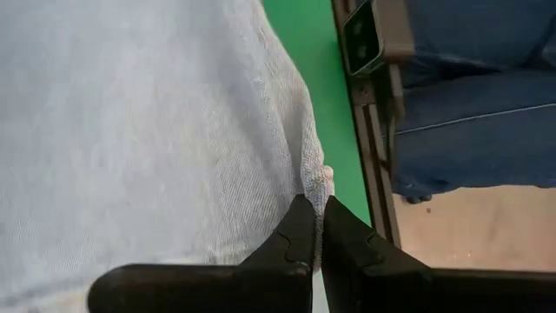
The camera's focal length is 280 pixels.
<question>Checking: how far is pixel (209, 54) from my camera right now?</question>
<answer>Pixel (209, 54) sits about 16.9 cm away.</answer>
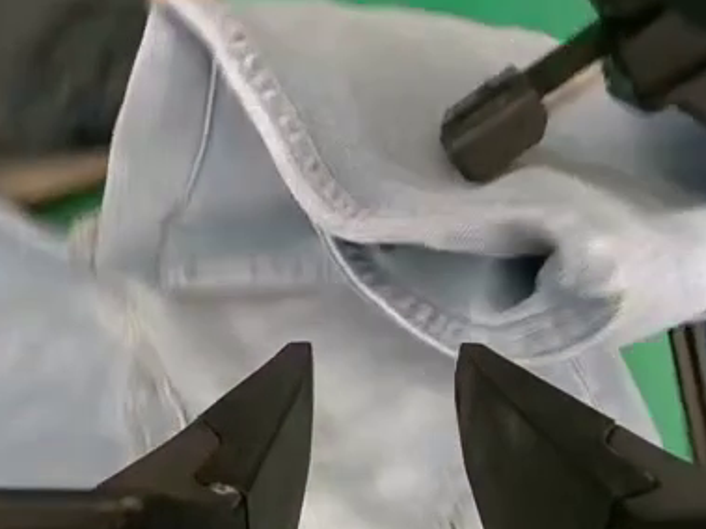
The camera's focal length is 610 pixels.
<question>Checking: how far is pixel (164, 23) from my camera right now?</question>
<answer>Pixel (164, 23) sits about 15.7 cm away.</answer>
